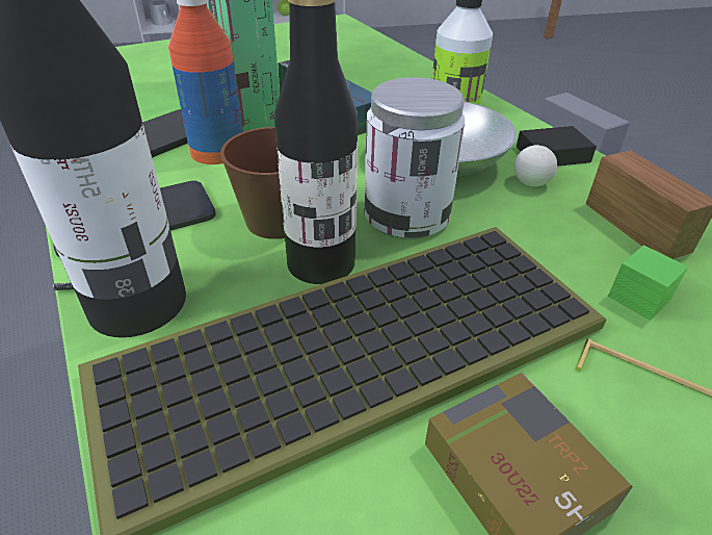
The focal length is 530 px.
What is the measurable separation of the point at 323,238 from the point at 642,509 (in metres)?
0.27

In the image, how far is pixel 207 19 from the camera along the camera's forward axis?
1.666ft

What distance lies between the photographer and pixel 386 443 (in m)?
0.33

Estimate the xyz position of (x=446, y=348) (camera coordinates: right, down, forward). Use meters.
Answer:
(0.063, 0.056, 0.374)

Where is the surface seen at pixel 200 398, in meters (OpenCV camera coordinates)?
(-0.099, 0.082, 0.337)

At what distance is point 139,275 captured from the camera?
36.7 cm

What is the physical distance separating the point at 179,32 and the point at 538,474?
1.596ft

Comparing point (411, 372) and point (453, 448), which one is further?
point (411, 372)

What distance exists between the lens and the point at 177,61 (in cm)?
52.0

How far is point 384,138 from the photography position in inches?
16.93

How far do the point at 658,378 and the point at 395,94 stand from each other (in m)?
0.29

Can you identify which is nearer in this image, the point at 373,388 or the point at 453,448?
the point at 453,448

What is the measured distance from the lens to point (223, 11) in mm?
547

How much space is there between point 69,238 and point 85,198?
37 millimetres

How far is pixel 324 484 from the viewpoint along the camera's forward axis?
314 mm

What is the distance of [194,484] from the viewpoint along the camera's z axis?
29.6 cm

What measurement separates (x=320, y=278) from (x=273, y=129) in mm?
156

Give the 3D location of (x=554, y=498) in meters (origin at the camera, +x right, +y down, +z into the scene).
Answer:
(0.103, 0.119, 0.281)

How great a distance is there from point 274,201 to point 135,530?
26.3cm

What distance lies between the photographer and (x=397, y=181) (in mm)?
447
